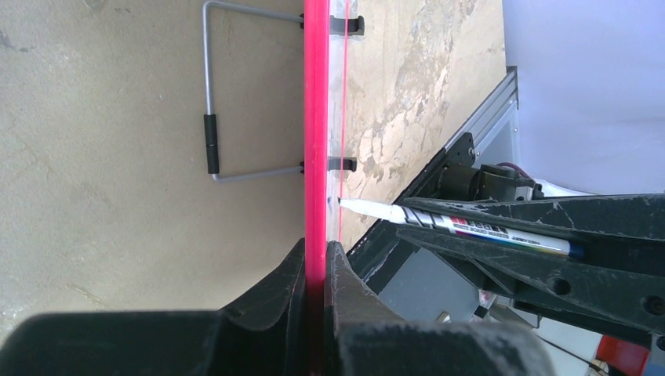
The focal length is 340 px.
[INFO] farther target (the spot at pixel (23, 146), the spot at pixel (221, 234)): the spot at pixel (221, 234)
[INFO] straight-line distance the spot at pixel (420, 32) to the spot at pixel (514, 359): 497 millimeters
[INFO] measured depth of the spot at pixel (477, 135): 640 millimeters
